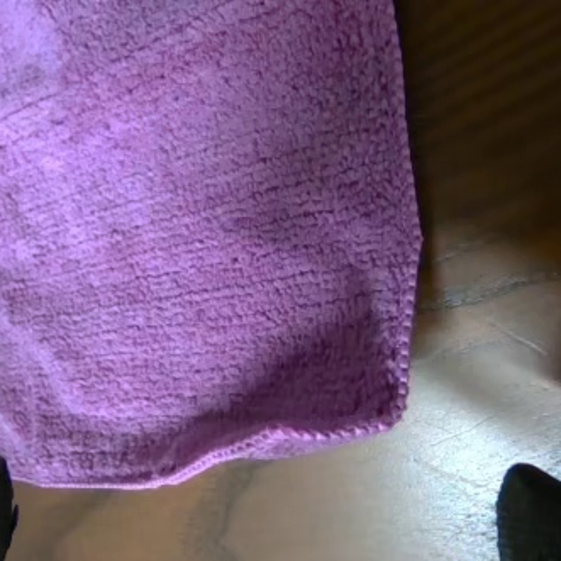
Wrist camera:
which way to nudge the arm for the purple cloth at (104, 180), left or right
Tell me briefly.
From what I can see, left.
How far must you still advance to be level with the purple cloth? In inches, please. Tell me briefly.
Looks like 3.7 in.
